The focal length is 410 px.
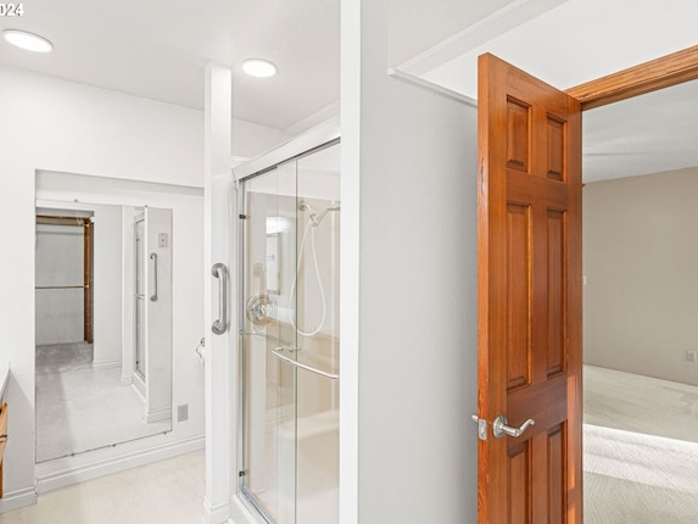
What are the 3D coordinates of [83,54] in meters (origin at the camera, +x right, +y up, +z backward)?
(-1.44, 1.13, -2.25)

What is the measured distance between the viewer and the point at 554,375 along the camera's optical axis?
4.70ft

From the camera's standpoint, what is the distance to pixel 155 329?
2.98m

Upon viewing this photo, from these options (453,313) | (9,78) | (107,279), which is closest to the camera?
(453,313)

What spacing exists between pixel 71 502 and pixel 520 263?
2850 millimetres

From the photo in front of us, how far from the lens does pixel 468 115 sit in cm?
146

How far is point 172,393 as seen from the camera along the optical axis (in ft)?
9.89

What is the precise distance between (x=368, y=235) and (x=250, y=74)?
1821 mm

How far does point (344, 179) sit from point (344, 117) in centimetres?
18

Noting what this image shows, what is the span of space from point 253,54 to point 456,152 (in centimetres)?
142

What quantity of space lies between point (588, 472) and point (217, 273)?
2.58 m

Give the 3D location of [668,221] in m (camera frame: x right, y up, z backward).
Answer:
(3.66, 0.47, -4.61)

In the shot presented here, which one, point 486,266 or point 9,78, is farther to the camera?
point 9,78

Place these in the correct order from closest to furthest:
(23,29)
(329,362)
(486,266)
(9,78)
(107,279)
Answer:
(486,266) < (329,362) < (23,29) < (9,78) < (107,279)

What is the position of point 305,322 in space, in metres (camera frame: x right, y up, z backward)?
(-0.20, -0.27, -1.83)

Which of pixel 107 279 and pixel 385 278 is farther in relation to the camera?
pixel 107 279

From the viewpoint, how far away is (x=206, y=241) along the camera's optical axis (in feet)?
7.69

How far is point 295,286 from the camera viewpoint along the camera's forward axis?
6.21ft

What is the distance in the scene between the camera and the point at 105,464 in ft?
9.09

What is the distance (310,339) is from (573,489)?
45.9 inches

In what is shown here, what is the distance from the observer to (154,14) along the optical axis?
1874 mm

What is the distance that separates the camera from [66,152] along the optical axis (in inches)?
101

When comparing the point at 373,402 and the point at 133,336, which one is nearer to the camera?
the point at 373,402
